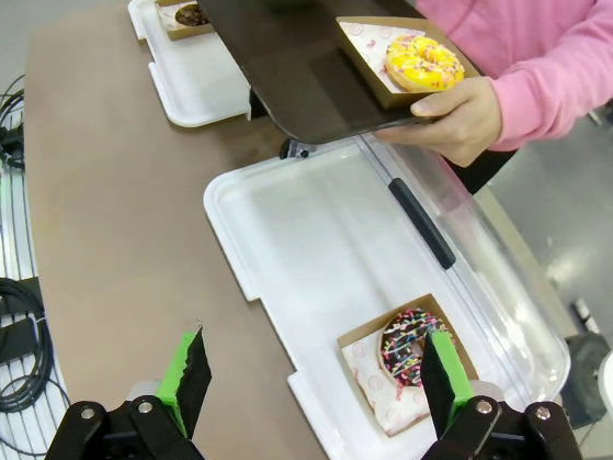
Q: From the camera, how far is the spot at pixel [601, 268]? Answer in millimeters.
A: 1797
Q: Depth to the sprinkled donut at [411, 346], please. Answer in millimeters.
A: 439
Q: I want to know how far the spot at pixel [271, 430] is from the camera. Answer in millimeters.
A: 409
